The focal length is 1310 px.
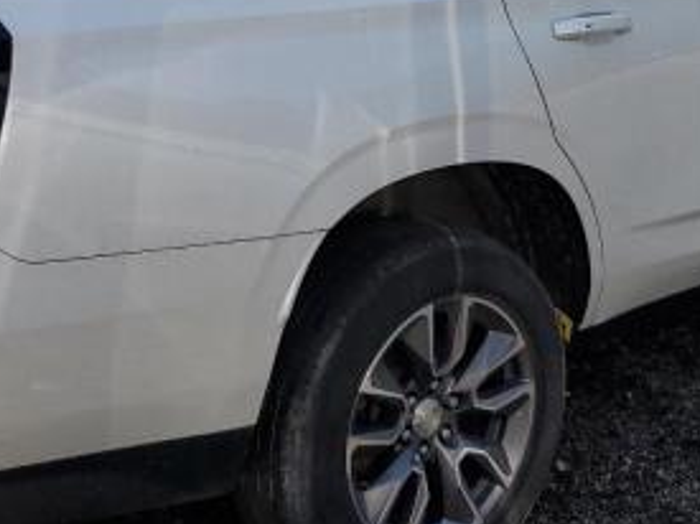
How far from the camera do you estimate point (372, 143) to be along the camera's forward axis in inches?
97.5

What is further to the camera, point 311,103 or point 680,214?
point 680,214

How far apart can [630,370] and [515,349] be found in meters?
1.37

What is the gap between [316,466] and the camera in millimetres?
2524

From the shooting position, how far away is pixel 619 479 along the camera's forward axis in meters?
3.40

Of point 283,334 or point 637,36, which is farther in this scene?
point 637,36

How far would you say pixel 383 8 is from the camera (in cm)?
248

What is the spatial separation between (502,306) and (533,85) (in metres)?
0.48

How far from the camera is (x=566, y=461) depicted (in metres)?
3.51

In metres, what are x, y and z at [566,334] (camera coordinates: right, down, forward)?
(0.51, 0.17, 3.09)

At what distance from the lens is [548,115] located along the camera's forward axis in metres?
2.81

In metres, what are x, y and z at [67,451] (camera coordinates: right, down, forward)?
(-0.48, 0.32, 2.29)

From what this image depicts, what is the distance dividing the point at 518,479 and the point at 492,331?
0.34 m

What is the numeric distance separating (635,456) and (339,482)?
124 cm

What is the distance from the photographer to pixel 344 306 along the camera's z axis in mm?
2505

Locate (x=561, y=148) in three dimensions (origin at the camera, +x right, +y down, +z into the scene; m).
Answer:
(0.47, -0.25, 2.86)

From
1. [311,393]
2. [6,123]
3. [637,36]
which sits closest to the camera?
[6,123]

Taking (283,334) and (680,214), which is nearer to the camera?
(283,334)

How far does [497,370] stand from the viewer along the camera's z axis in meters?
2.88

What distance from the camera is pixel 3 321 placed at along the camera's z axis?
2.14m

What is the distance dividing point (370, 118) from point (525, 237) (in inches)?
30.5

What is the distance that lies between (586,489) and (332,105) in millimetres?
1430

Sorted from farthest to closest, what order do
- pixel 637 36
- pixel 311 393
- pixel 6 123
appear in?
pixel 637 36 > pixel 311 393 > pixel 6 123
